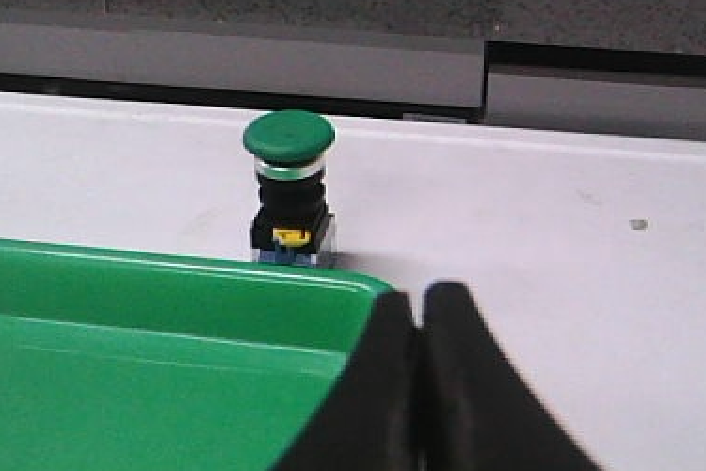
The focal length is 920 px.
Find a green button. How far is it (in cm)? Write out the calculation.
Position in the image: (287, 136)
Edges: (243, 137), (334, 137)
Apparent size = 334 - 243 = 91 px
Physical size: about 3.7 cm
Depth = focal length * physical size / apparent size = 920 * 3.7 / 91 = 37.4 cm
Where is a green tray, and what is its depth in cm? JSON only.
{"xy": [38, 409], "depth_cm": 35.0}
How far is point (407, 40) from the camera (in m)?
0.55
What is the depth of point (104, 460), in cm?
32.8
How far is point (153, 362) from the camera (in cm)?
37.3
